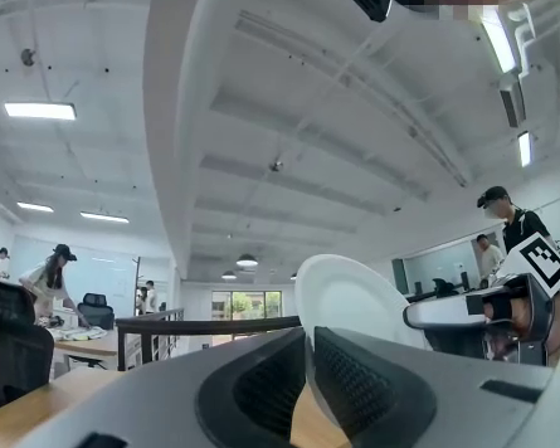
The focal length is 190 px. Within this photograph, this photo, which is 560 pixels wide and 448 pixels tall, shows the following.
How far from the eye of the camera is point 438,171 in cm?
391.8

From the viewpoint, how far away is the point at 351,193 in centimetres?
524.9

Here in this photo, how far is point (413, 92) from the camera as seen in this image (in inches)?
81.71

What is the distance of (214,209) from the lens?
5.40 metres

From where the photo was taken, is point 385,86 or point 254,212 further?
point 254,212

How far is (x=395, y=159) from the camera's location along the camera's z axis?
3732mm

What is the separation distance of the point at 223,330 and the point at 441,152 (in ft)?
14.70

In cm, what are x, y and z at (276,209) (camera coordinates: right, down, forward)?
(-12.4, -45.5, 599.7)

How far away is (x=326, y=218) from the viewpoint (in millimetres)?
6670

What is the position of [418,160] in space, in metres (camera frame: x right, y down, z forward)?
(3.181, -1.545, 3.645)

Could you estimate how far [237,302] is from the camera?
25.205 ft

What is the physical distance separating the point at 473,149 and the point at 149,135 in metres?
5.56

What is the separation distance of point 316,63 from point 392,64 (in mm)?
1009

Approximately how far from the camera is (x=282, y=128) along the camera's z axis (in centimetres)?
301.7

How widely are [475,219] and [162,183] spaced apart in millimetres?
6884

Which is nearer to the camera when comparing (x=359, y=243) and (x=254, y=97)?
(x=254, y=97)

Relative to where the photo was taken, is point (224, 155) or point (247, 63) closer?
point (247, 63)

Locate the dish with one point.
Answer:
(341,293)
